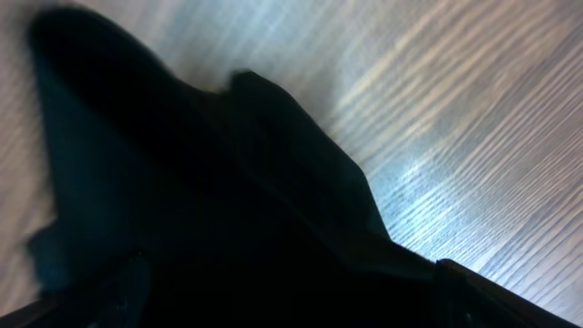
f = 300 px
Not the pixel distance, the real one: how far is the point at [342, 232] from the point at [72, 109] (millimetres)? 184 millimetres
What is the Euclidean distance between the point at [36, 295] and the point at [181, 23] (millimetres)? 218 millimetres
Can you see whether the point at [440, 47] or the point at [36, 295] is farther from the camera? the point at [36, 295]
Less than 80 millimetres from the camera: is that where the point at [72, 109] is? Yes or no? no
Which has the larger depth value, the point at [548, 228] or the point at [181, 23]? the point at [548, 228]
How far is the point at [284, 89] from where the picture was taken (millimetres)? 179 millimetres
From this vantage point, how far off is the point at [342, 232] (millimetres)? 199 millimetres
